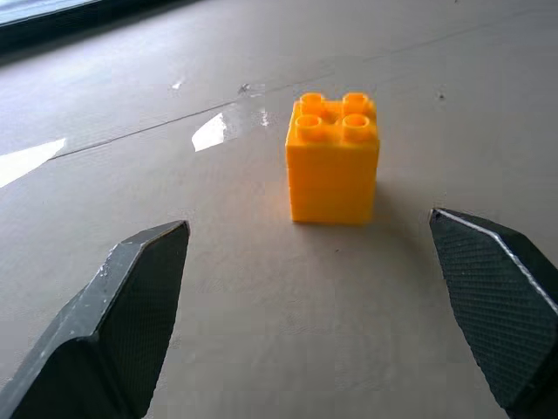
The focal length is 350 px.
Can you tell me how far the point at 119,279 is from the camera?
2.56 inches

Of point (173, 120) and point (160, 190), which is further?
point (173, 120)

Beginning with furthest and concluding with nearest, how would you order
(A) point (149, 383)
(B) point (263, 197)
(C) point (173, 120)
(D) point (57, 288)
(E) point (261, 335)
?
(C) point (173, 120)
(B) point (263, 197)
(D) point (57, 288)
(E) point (261, 335)
(A) point (149, 383)

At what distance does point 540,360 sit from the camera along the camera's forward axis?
0.06 meters

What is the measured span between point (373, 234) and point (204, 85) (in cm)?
19.6

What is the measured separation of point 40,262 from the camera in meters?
0.15

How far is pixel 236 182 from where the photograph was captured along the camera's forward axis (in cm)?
17.7

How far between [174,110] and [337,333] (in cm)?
19.6

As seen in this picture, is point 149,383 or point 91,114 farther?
point 91,114

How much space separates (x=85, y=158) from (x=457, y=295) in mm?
210

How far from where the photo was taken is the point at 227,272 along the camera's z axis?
0.14 metres

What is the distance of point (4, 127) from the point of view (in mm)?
248

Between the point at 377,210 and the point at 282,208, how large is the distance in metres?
0.04

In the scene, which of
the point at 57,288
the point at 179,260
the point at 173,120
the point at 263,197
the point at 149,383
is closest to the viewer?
the point at 149,383

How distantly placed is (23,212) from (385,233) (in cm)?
17.9

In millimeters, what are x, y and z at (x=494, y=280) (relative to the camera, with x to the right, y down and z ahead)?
(46, 15, 72)

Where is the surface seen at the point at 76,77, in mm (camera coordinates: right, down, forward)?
(-185, -122, 310)

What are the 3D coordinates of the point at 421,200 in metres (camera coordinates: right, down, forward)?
(0.064, -0.005, 0.155)

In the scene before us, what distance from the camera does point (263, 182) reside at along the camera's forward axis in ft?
0.57

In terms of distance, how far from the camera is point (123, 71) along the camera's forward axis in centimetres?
31.2

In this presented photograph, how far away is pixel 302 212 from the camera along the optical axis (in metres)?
0.15

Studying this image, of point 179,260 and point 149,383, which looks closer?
point 149,383
